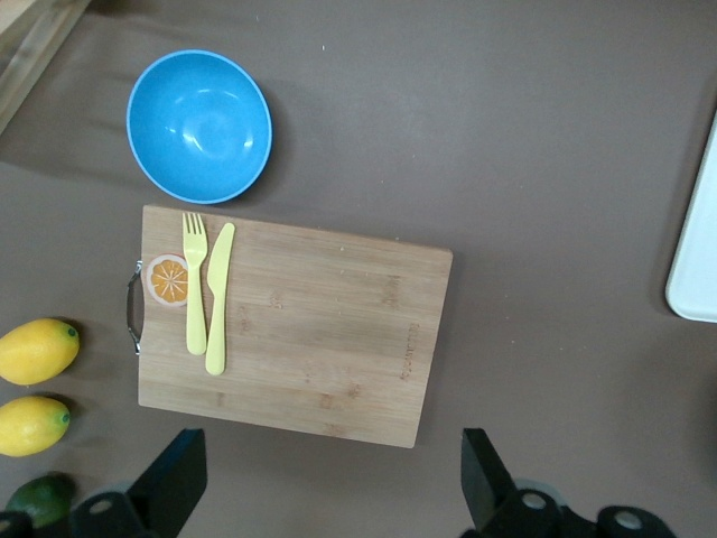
Edge to edge, how wide is the orange seen at (168, 268)? No need to be exact.
Answer:
0.05 m
